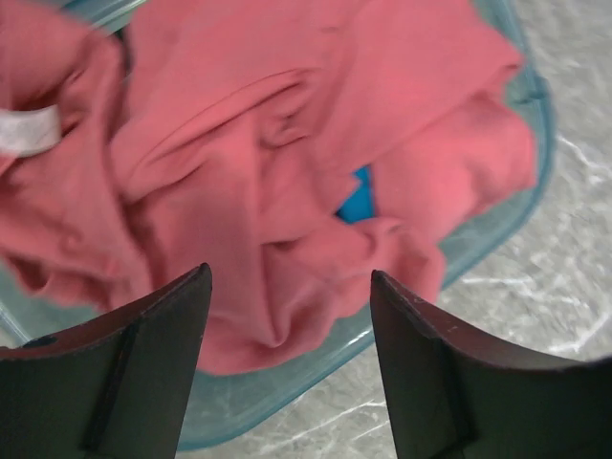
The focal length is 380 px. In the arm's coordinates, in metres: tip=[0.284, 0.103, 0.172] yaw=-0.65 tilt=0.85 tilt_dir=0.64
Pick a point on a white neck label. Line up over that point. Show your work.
White neck label: pixel (30, 130)
Spot straight below the gripper: (268, 260)
Gap right in the picture ≈ -0.112 m
Gap up in the picture ≈ 0.063 m
Picture right, in the arm's axes = (cos(yaw), sin(yaw)) = (cos(-0.65), sin(-0.65)) = (0.796, -0.605)
Picture up, in the arm's axes = (-sin(yaw), cos(yaw)) = (0.605, 0.796)
Move = gap right × picture right + gap up × picture up = -0.112 × (0.796, -0.605) + 0.063 × (0.605, 0.796) = (-0.051, 0.118) m
Target = tip + move = (0.284, 0.103) + (-0.051, 0.118) = (0.233, 0.221) m
Distance to move = √((-0.051)² + 0.118²) = 0.129 m
Already lined up (within 0.02 m)? 0.129 ≥ 0.02, so no
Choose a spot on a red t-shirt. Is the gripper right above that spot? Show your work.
Red t-shirt: pixel (286, 163)
Spot straight below the gripper: (268, 260)
Gap right in the picture ≈ 0.009 m
Gap up in the picture ≈ 0.049 m
Picture right, in the arm's axes = (cos(yaw), sin(yaw)) = (cos(-0.65), sin(-0.65)) = (0.796, -0.605)
Picture up, in the arm's axes = (-sin(yaw), cos(yaw)) = (0.605, 0.796)
Move = gap right × picture right + gap up × picture up = 0.009 × (0.796, -0.605) + 0.049 × (0.605, 0.796) = (0.037, 0.034) m
Target = tip + move = (0.284, 0.103) + (0.037, 0.034) = (0.321, 0.137) m
Distance to move = √(0.037² + 0.034²) = 0.050 m
Lined up (within 0.02 m)? 0.050 ≥ 0.02, so no
